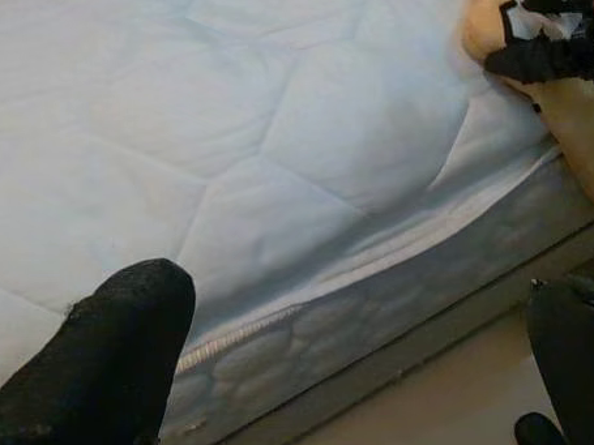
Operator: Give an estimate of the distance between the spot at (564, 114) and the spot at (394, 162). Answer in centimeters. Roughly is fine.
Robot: 12
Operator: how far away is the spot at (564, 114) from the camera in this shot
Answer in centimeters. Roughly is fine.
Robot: 36
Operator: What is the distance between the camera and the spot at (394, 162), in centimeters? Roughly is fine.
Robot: 35
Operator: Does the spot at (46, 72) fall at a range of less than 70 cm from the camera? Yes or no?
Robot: yes
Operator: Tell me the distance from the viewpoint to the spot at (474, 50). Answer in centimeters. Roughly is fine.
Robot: 35
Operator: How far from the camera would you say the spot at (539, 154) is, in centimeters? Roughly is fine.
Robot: 39
